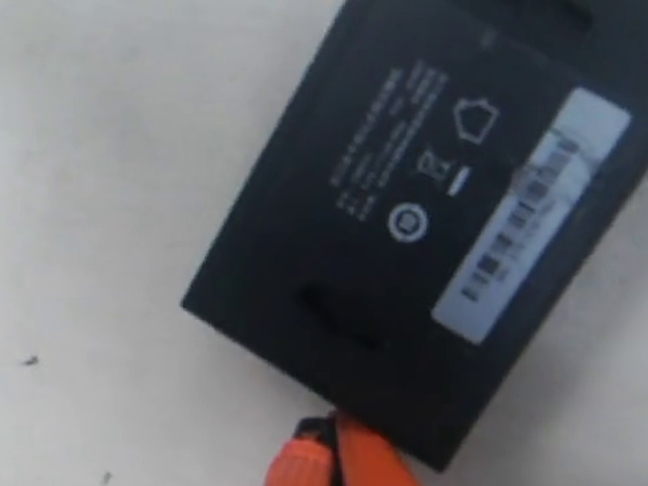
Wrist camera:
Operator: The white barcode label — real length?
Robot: 4.1 cm.
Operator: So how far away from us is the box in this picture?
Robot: 10.2 cm.
